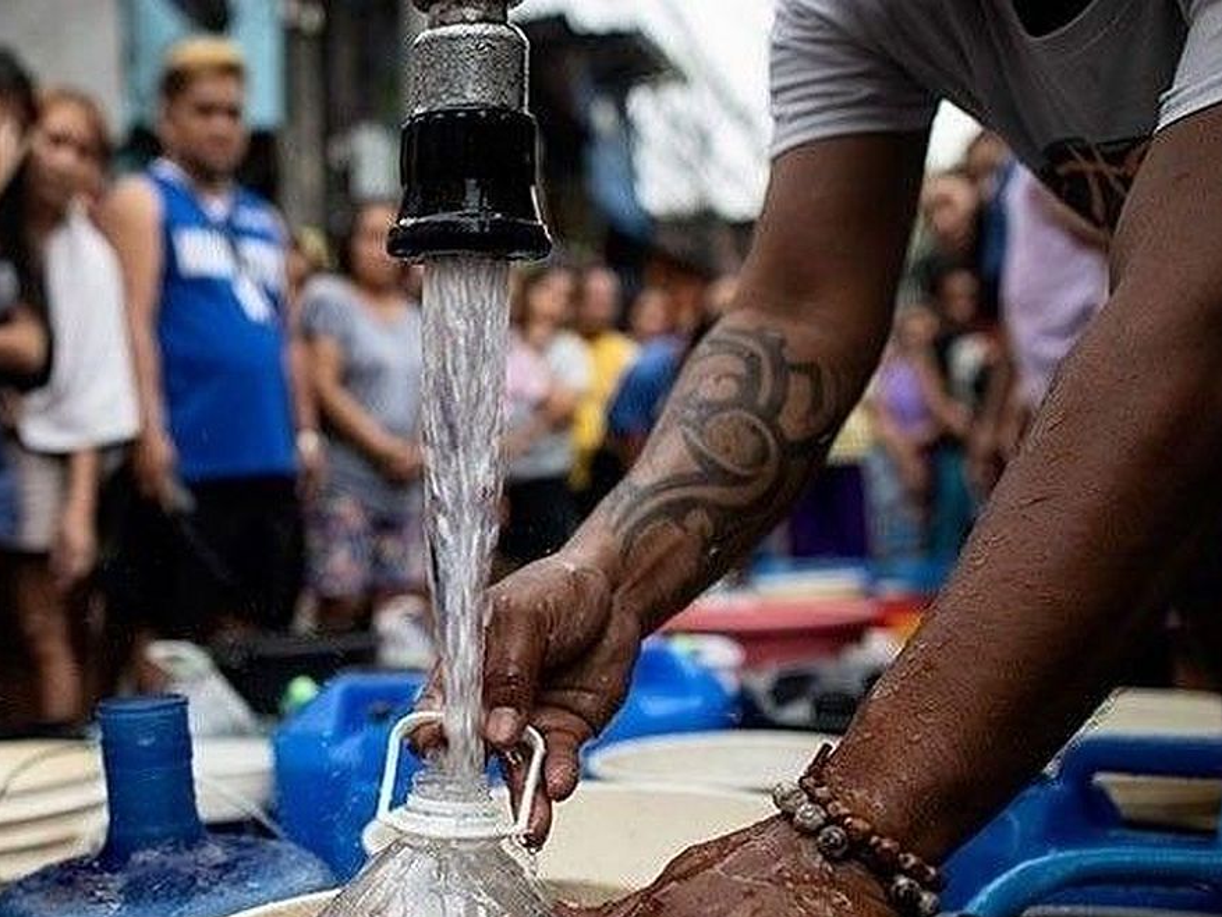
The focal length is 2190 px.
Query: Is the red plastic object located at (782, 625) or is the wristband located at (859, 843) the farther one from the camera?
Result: red plastic object
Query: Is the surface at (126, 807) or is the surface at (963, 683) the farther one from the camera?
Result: surface at (126, 807)
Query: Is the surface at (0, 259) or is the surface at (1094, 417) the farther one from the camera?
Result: surface at (0, 259)
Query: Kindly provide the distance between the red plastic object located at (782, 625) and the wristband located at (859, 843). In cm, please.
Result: 166.9
